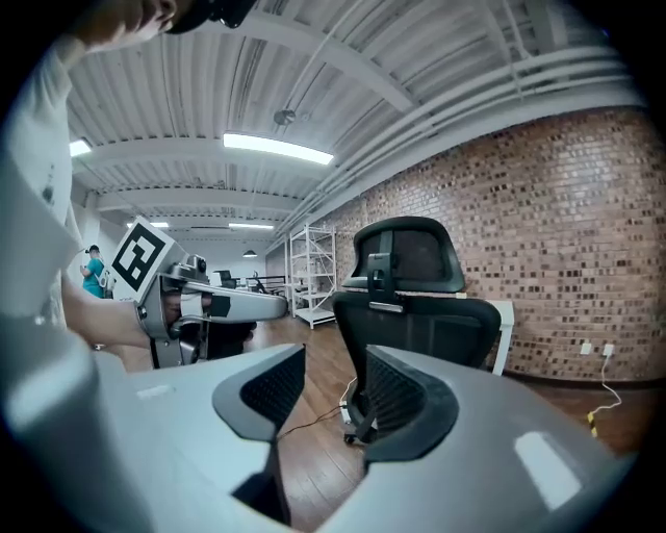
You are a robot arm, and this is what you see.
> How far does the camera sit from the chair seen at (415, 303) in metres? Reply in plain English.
From the viewpoint of this photo, the chair seen at (415, 303) is 0.34 m away.
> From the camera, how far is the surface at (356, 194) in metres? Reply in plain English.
The surface at (356, 194) appears at a camera distance of 2.63 m.
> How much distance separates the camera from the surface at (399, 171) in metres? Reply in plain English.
The picture puts the surface at (399, 171) at a depth of 1.89 m.
